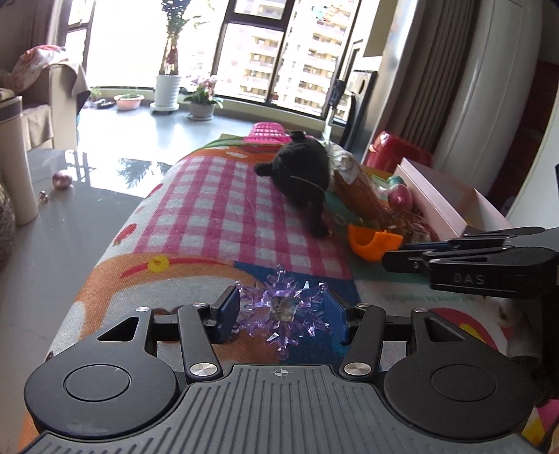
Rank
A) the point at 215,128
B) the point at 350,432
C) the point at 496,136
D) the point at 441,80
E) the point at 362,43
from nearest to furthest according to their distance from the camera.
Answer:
the point at 350,432
the point at 496,136
the point at 441,80
the point at 362,43
the point at 215,128

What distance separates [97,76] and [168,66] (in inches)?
51.67

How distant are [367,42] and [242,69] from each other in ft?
4.72

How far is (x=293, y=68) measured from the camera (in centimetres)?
248.0

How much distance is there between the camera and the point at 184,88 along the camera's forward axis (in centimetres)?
242.0

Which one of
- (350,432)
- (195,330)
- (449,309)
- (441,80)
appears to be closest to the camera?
(350,432)

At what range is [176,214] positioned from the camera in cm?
24.0

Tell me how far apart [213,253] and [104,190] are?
401 millimetres

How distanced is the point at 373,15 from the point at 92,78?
3354mm

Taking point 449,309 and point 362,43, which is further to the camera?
point 362,43

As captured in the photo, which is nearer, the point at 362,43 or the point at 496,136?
the point at 496,136

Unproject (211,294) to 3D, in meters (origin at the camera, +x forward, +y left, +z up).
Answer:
(0.175, 0.049, -0.045)

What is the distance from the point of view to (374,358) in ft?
0.21

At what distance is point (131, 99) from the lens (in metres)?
2.27

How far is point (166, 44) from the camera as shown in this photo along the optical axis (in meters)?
1.96

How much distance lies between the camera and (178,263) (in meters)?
0.19

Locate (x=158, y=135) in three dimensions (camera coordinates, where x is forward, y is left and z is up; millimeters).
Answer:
(1877, 1000, 770)

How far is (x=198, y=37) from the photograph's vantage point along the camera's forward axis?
2.21 m

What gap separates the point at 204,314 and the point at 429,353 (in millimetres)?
82

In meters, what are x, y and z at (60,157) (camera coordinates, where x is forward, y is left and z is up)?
(0.503, 0.595, 0.196)

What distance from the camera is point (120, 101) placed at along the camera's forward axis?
7.324 feet

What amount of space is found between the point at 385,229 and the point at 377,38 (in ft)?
6.91

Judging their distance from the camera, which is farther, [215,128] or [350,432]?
[215,128]
